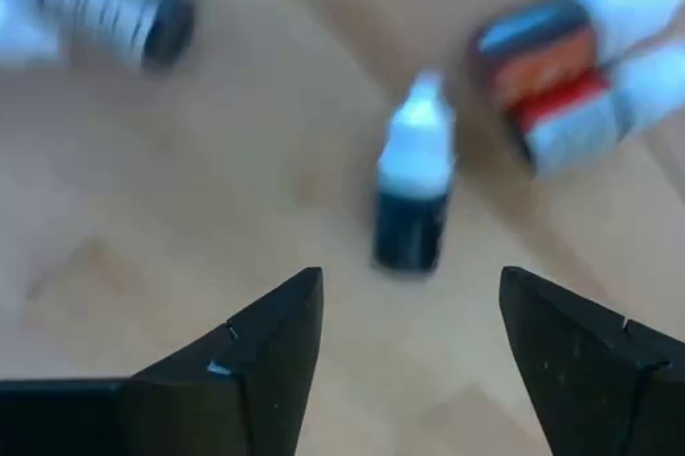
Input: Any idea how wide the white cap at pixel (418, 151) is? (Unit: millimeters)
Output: 16 millimeters
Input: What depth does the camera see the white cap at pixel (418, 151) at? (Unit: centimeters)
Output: 10.2 centimeters
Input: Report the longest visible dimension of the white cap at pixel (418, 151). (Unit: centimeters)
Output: 3.0 centimeters
